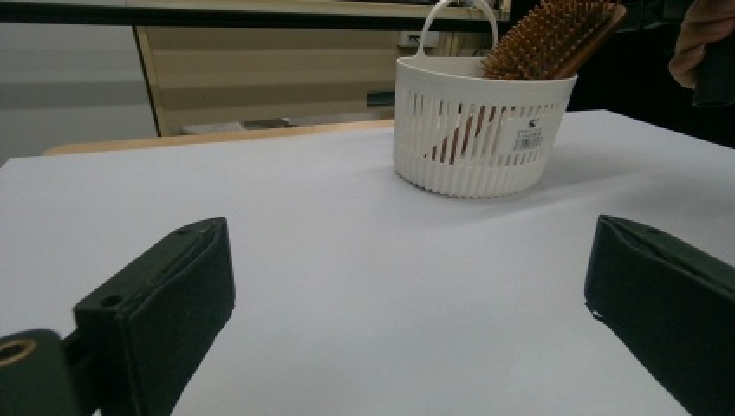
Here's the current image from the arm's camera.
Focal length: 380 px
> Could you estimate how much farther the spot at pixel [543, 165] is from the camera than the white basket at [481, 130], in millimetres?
50 mm
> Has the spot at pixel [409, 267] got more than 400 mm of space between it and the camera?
no
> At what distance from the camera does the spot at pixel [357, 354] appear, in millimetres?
181 mm
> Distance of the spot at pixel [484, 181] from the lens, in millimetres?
314 mm
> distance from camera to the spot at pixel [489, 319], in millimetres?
205 mm
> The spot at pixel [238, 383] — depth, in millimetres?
164 mm
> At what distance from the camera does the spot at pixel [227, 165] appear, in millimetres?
366 mm
